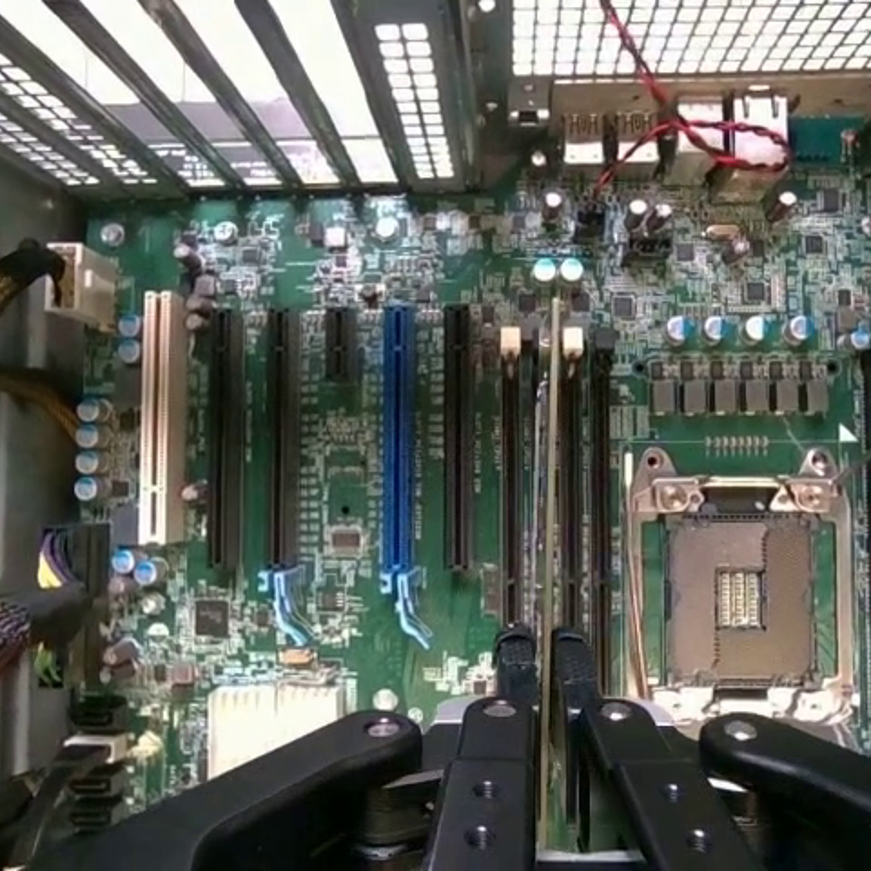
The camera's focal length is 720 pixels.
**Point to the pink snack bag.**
The camera can't see the pink snack bag from here.

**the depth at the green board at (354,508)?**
9.9 in

